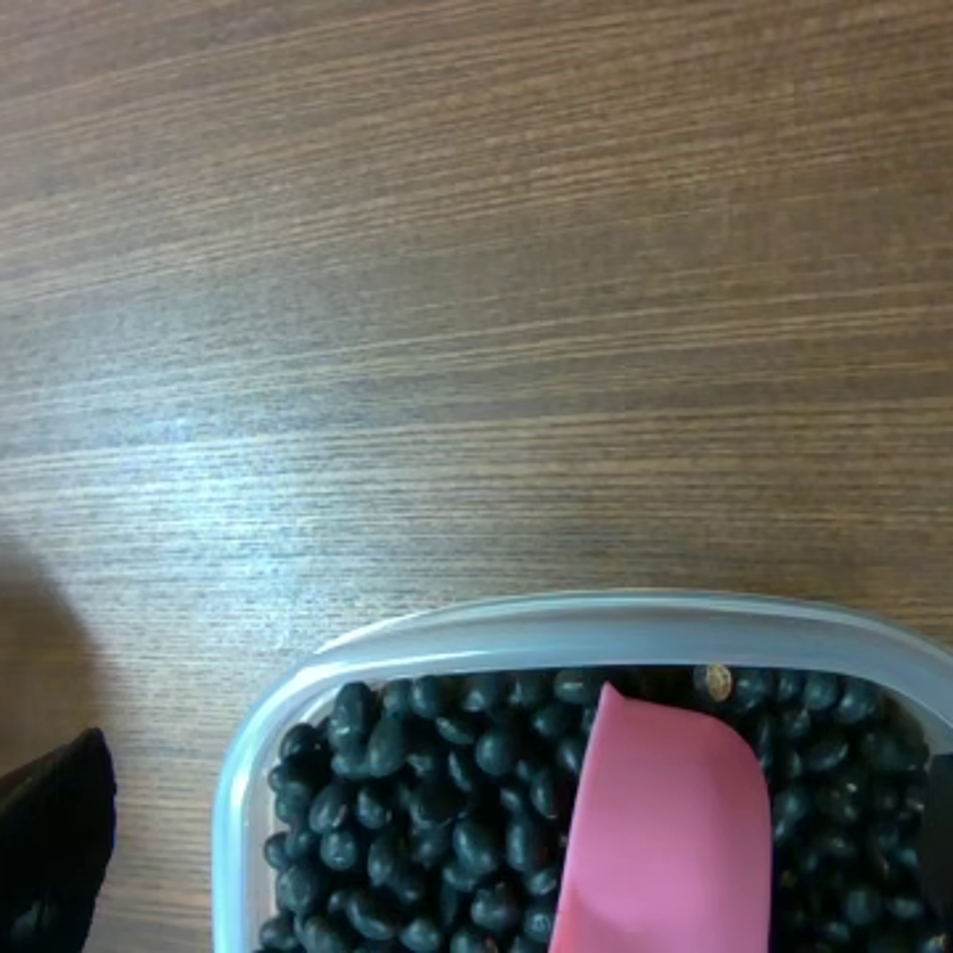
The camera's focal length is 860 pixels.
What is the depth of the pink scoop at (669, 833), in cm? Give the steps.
True span ≈ 3.5 cm
Edges: (575, 818), (770, 850)
Span in pixels = √((770 − 575)² + (850 − 818)²) = 198 px
Depth = focal length × true span / span in pixels = 860 × 3.5 / 198 = 15.2 cm
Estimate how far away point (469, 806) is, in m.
0.168
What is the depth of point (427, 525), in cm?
24.8
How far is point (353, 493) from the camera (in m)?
0.257
